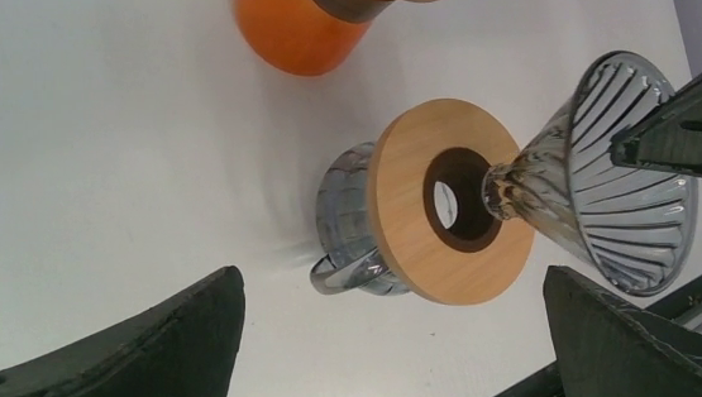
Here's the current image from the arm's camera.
the point at <213, 350> ↔ the dripper at <620, 192> distance: 0.226 metres
the point at <20, 180> ↔ the point at <534, 66> distance: 0.437 metres
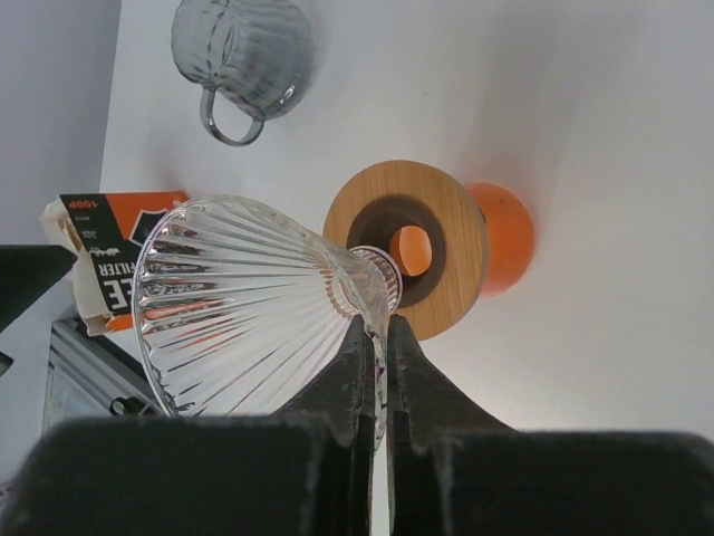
the point at <263, 24> ↔ the point at <242, 26> distance: 0.022 metres
the point at <186, 336> ↔ the point at <240, 354> distance: 0.019 metres
